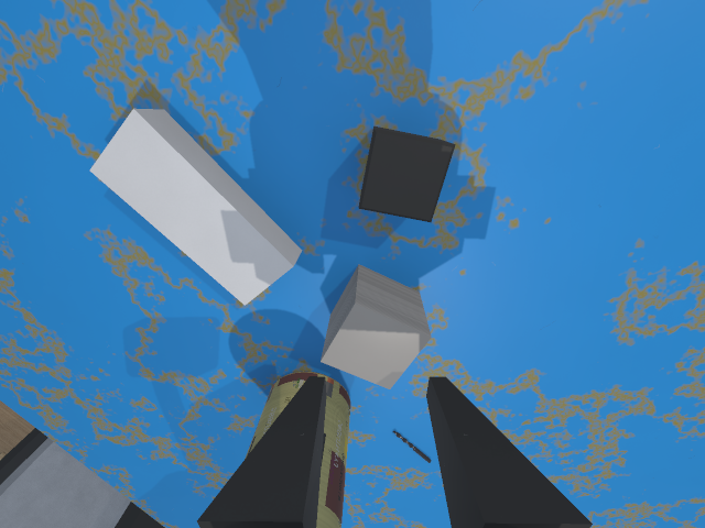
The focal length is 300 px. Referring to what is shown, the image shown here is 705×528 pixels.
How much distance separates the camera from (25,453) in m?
1.368

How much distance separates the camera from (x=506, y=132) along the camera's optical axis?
150 mm

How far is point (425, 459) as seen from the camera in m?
0.267

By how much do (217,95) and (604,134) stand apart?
0.638 ft

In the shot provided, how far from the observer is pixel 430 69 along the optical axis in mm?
141

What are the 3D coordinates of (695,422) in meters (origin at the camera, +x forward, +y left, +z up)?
(0.231, -0.266, -0.123)

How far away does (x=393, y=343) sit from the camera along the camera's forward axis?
0.158 m

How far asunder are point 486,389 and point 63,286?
0.318 meters

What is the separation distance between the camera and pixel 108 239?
0.628 feet

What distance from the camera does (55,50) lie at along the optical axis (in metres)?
0.146

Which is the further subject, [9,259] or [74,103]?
[9,259]

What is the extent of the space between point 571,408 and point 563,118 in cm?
21.5

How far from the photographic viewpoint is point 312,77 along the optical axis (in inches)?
5.71

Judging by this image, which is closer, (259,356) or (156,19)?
(156,19)

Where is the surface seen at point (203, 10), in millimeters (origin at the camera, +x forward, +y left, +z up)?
(136, 68, 116)

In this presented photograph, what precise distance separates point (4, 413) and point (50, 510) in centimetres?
92.7

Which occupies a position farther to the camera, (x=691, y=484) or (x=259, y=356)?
(x=691, y=484)
